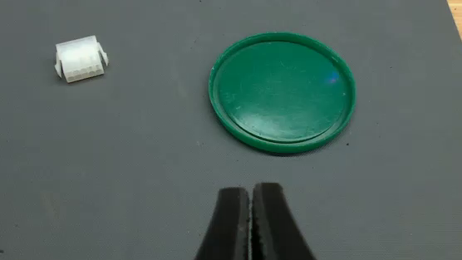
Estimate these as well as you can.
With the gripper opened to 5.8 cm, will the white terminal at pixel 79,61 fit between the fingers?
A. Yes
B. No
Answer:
A
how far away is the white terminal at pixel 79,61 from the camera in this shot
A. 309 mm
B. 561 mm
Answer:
A
